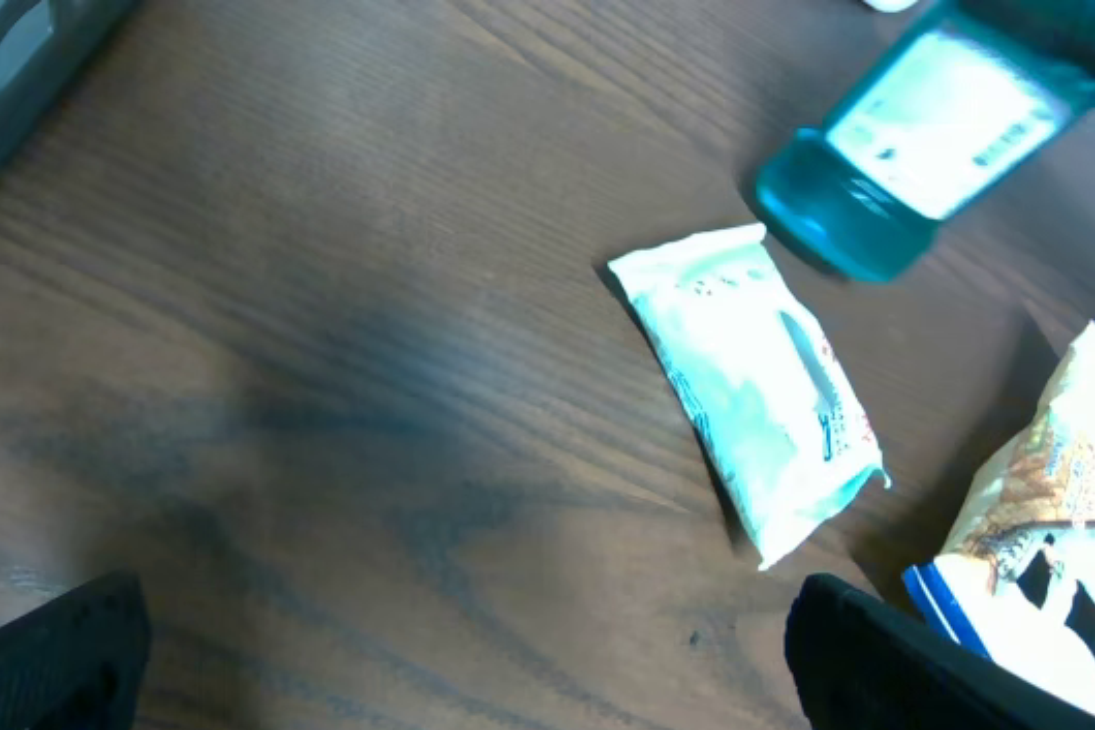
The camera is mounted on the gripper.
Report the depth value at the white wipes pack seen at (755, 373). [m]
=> 0.24 metres
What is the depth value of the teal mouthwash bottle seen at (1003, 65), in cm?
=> 23 centimetres
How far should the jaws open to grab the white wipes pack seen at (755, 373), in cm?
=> 6 centimetres
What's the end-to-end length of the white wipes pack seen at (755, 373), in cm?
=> 12 centimetres
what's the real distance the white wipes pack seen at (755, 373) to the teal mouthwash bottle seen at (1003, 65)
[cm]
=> 14 centimetres
